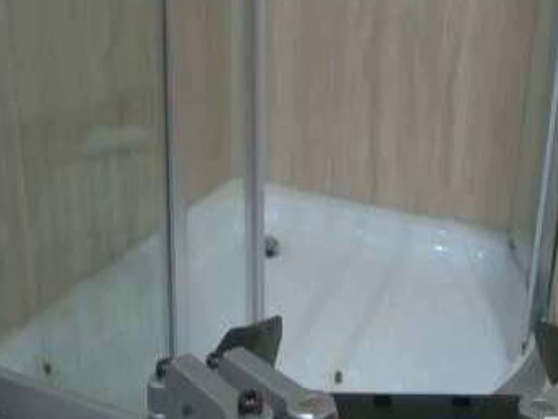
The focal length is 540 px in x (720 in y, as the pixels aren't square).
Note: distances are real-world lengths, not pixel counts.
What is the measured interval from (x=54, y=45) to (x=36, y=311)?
291 millimetres

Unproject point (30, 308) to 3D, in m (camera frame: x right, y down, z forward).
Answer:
(-0.340, 0.100, 0.846)

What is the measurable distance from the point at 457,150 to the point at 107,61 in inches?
35.62

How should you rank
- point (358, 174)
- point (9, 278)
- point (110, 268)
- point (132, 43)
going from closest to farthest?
point (132, 43) < point (110, 268) < point (9, 278) < point (358, 174)

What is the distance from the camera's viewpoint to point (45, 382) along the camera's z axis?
85.4 cm

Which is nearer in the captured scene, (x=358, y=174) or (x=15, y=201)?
(x=15, y=201)

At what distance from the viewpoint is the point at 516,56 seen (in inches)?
47.70

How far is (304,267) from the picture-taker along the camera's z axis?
1.301 m

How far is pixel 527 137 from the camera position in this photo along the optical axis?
1192mm

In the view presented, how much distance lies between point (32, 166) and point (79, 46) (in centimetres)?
15.1

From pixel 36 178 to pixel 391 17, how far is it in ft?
2.850

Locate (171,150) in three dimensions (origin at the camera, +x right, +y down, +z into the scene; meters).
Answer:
(-0.124, -0.055, 0.684)

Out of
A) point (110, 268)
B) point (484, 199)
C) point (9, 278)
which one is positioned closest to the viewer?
point (110, 268)

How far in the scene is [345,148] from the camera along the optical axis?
144.4 cm

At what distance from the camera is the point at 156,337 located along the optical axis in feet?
2.498

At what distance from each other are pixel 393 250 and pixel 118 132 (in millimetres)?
804

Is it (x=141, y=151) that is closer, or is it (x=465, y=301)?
(x=141, y=151)

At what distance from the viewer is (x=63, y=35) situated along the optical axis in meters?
0.719

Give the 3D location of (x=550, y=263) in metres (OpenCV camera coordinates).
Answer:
(0.492, 0.076, 0.909)

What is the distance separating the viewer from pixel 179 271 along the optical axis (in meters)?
0.719

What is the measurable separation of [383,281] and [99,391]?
644 mm

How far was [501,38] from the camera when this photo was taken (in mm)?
1218

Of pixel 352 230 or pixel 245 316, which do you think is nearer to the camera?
pixel 245 316
